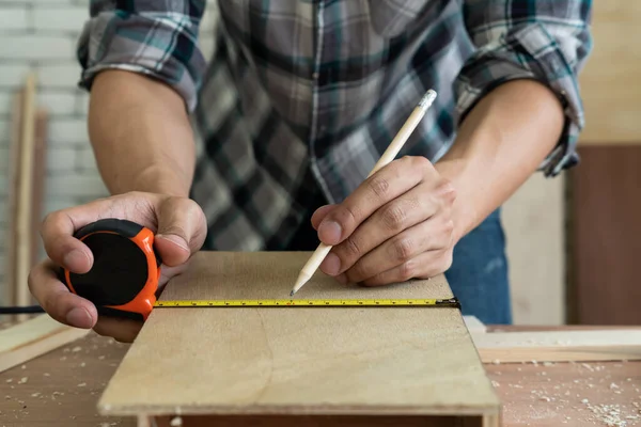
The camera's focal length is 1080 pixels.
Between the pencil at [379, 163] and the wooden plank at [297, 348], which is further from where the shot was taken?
the pencil

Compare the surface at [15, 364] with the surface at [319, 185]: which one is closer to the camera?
the surface at [15, 364]

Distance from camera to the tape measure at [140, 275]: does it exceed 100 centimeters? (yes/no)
no

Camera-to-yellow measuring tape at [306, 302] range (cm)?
75.4 centimeters

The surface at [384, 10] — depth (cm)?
96.3 centimeters

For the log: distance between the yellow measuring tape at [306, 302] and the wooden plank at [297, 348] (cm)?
9.0 centimeters

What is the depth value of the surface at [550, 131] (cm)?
91.2 centimeters

